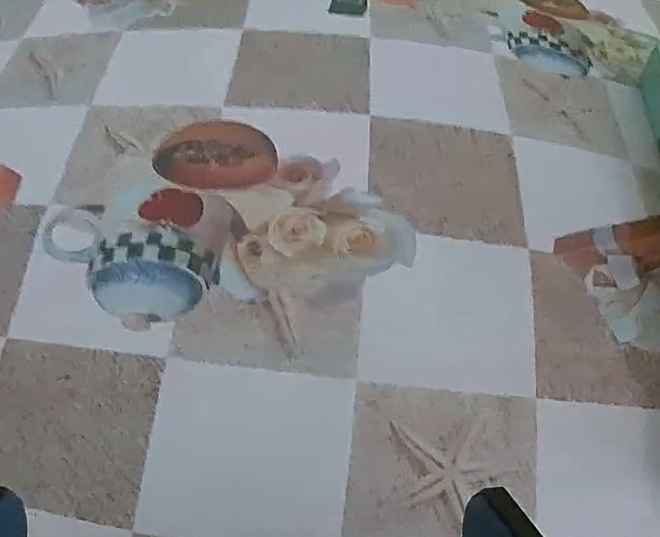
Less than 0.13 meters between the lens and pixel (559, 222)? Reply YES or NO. NO
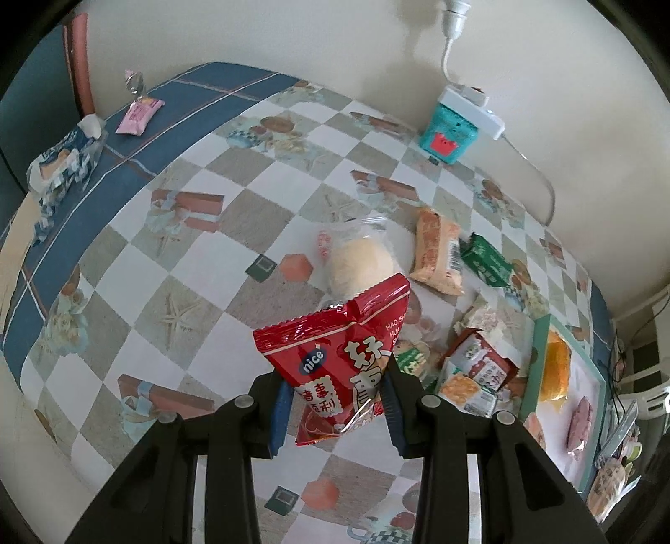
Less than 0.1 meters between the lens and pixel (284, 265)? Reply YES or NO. NO
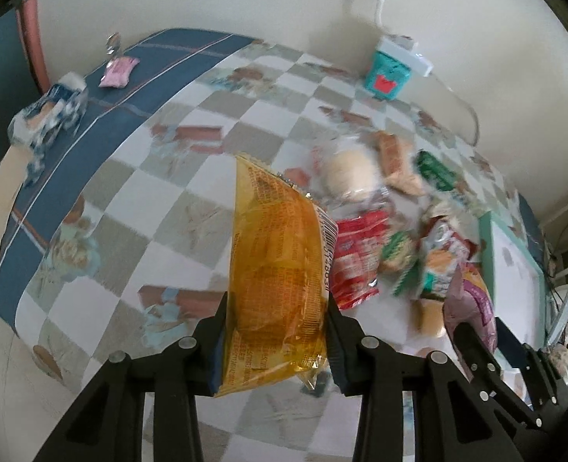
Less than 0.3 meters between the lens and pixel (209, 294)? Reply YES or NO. YES
